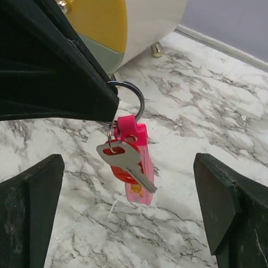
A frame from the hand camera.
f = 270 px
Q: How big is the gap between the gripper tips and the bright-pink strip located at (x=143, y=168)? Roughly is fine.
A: Roughly 2 centimetres.
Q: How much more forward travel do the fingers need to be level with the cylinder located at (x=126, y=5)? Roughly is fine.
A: Still 27 centimetres.
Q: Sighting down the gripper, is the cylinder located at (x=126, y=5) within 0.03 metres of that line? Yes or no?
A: No.
